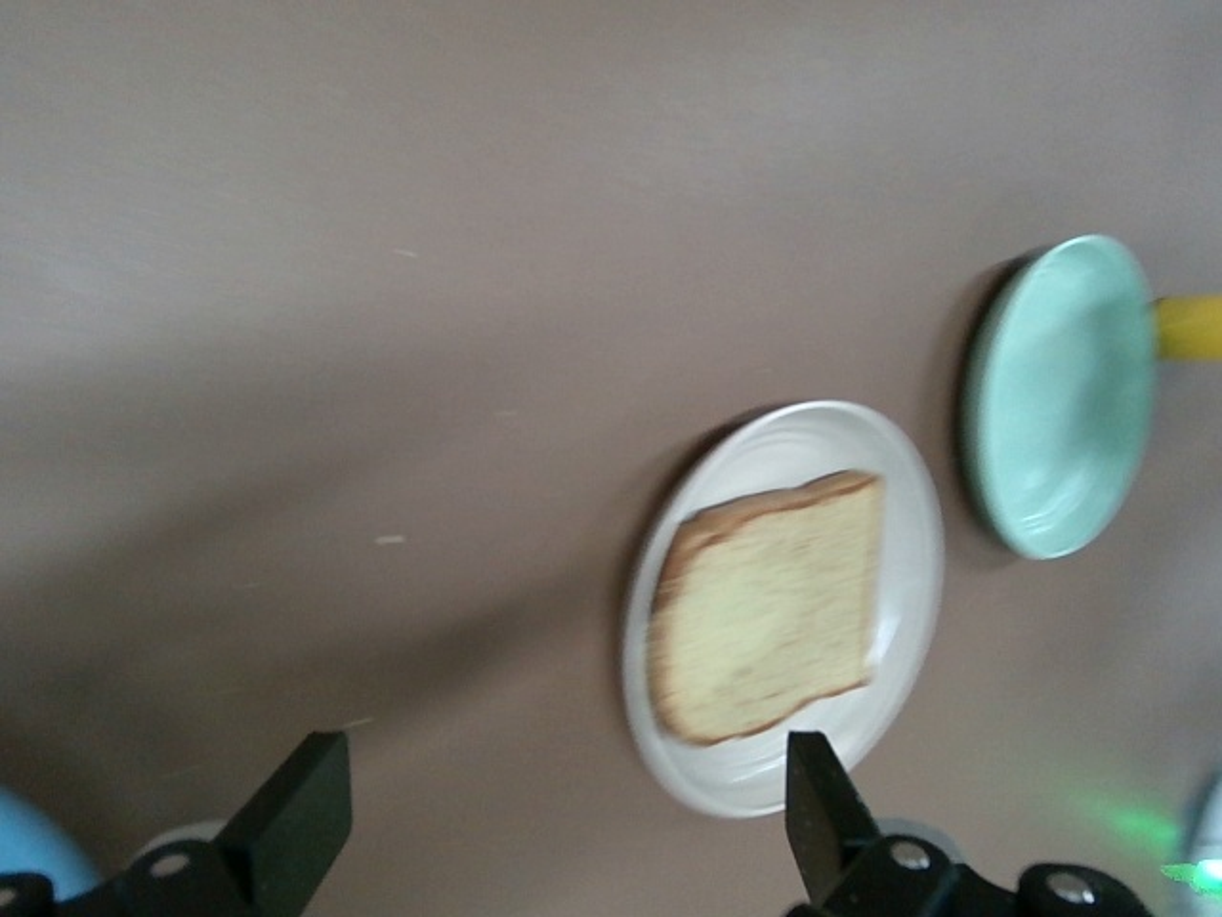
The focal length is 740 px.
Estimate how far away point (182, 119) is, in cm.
21.3
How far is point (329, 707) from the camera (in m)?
0.260
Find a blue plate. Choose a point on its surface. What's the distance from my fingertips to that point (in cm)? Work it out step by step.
Where the fingertips would meet: pixel (570, 746), depth: about 16.4 cm
Blue plate: pixel (1058, 392), depth: about 48.5 cm
Forward = object depth - fingertip depth = 48.5 - 16.4 = 32.1 cm
Right of the fingertips: about 30.2 cm
Down from the fingertips: about -11.1 cm
Straight-line distance = sqrt(forward^2 + right^2 + down^2) = sqrt(32.1^2 + 30.2^2 + (-11.1)^2) = 45.4 cm
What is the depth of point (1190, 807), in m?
0.756
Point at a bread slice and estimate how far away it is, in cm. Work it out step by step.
Location: (760, 625)
Edges: (753, 733), (771, 491)
Span in pixels = sqrt((771 - 753)^2 + (733 - 491)^2) = 243 px
True span: about 11.7 cm
Depth = focal length * true span / span in pixels = 740 * 11.7 / 243 = 35.6 cm
